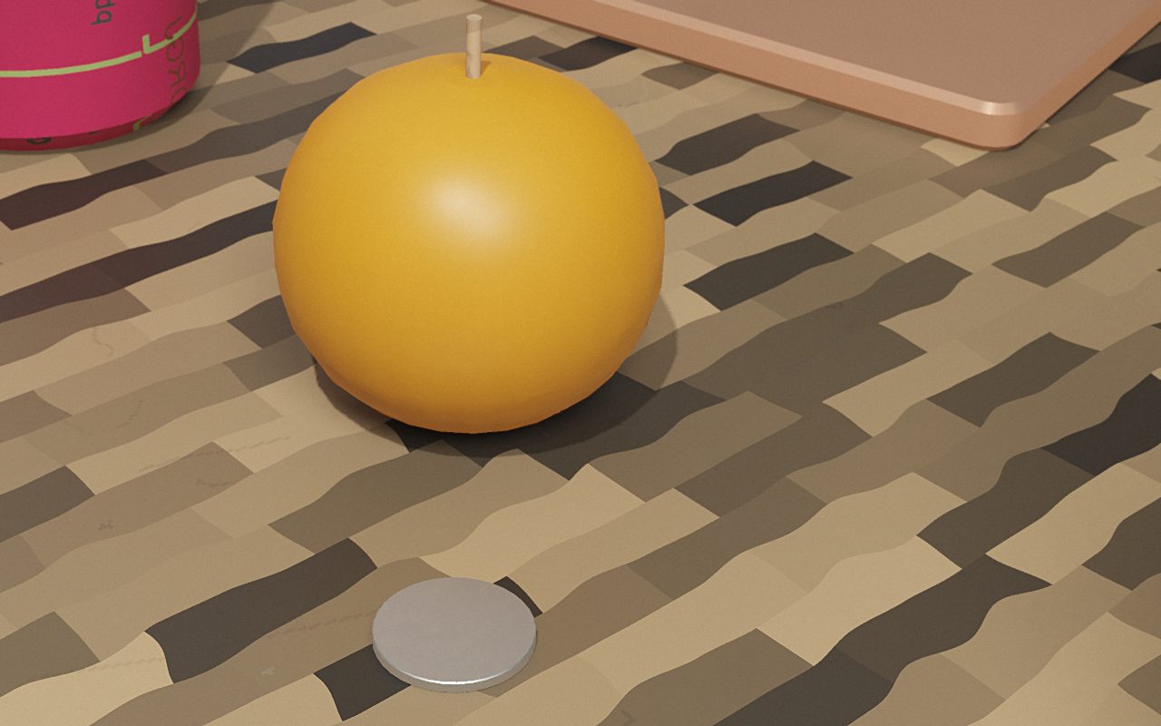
<question>how far away is the coin at column 453, row 634 from the camera in this shot
A rough figure will do.</question>
<answer>289 millimeters</answer>
<question>does the spot at pixel column 475, row 625 exceed 480 millimeters in distance from the camera
Return a boolean.</question>
<answer>false</answer>
<question>Need depth of the spot at pixel column 740, row 633 from the camera. A rough figure will do.</question>
<answer>295 millimeters</answer>
<question>I'd like the distance from the camera to the spot at pixel column 266, row 289. A rough figure will do.</question>
<answer>377 millimeters</answer>
